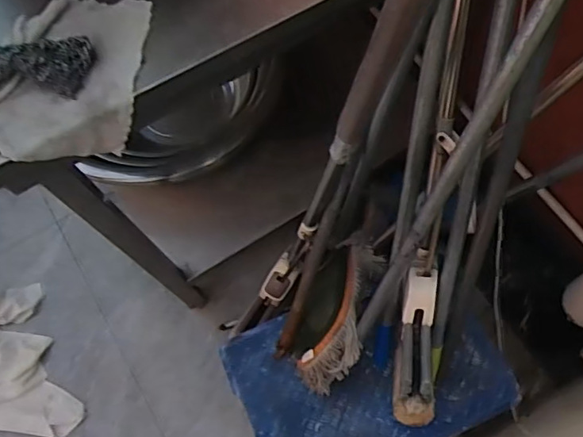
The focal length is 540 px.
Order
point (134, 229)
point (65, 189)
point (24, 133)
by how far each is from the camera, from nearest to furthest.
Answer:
point (24, 133)
point (65, 189)
point (134, 229)

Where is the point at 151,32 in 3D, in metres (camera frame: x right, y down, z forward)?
(-0.160, -0.215, 0.648)

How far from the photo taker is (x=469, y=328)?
1038 mm

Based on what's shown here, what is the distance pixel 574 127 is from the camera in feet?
3.125

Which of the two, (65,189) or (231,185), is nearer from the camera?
(65,189)

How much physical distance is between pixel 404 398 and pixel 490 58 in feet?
1.648

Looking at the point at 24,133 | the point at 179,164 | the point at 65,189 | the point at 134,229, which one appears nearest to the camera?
the point at 24,133

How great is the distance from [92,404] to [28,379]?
147 millimetres

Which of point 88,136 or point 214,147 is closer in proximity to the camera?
point 88,136

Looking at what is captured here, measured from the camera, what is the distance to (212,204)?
1232mm

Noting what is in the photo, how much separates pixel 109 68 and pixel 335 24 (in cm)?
67.9

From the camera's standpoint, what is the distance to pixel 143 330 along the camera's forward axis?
1308 mm

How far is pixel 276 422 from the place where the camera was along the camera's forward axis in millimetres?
1013

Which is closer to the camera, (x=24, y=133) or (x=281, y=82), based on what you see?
(x=24, y=133)

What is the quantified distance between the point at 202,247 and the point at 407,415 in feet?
1.943

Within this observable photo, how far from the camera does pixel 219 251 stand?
1218mm

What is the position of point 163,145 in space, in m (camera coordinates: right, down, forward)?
(-0.281, -0.162, 1.242)

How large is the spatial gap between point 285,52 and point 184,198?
39.1 cm

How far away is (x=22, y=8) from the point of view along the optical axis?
622 millimetres

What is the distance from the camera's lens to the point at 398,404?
80.3 cm

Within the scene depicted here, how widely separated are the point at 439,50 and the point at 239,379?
0.724 meters

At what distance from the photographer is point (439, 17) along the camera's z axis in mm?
569

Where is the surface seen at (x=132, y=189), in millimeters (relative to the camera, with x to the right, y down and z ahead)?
(-328, -61, 1171)
